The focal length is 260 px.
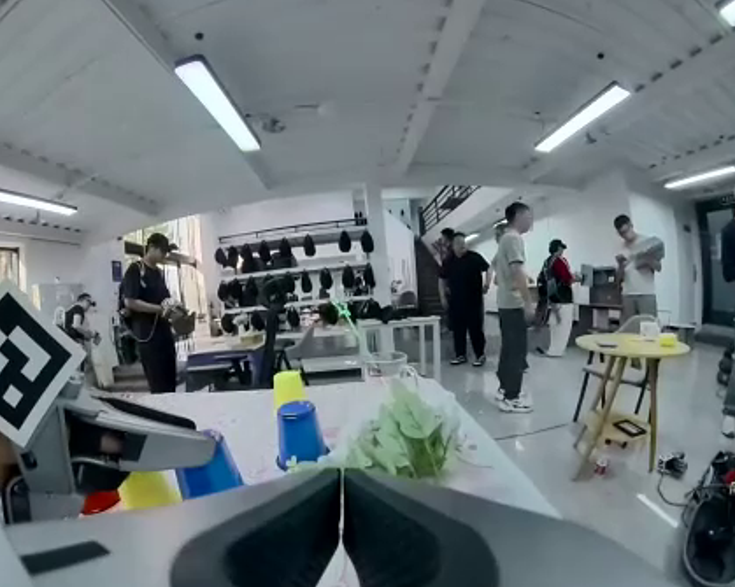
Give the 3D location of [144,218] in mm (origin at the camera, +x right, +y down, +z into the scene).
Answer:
(-3436, -1332, 3372)

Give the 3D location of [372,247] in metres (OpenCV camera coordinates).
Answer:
(0.065, -0.543, 3.176)

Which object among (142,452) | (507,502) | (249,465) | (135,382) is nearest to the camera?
(142,452)

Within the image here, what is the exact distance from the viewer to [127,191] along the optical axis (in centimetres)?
280.9

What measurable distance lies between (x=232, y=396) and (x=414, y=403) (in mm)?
497

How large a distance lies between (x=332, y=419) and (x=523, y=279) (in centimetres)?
212.6

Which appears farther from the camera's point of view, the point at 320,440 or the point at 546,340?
the point at 546,340

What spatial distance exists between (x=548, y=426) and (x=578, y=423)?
26.9cm

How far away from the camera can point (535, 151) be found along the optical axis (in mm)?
3362

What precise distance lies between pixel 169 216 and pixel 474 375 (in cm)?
489.5

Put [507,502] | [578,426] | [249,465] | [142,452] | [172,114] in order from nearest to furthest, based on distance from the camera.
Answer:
[142,452] → [507,502] → [249,465] → [578,426] → [172,114]

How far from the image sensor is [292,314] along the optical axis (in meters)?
3.181

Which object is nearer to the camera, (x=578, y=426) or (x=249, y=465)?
(x=249, y=465)

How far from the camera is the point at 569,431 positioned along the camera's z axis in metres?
1.515

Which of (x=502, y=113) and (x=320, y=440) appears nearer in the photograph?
(x=320, y=440)

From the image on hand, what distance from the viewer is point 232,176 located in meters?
3.272

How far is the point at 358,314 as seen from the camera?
10.379 feet

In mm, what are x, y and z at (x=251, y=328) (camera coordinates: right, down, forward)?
(-1384, 396, 2967)

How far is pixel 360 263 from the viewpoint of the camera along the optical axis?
10.668 ft

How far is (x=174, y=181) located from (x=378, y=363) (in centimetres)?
398.7

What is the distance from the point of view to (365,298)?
3182 millimetres

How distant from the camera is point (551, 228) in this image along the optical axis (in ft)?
15.185

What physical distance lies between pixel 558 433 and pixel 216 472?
220.3cm
